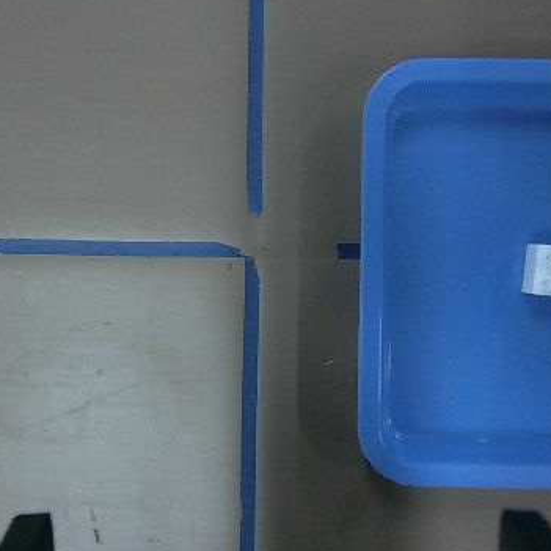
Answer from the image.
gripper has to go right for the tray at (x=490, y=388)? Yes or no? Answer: yes
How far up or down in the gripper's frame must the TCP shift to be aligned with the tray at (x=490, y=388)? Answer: 6.5 centimetres down
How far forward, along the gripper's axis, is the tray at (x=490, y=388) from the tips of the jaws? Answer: around 31.9 centimetres
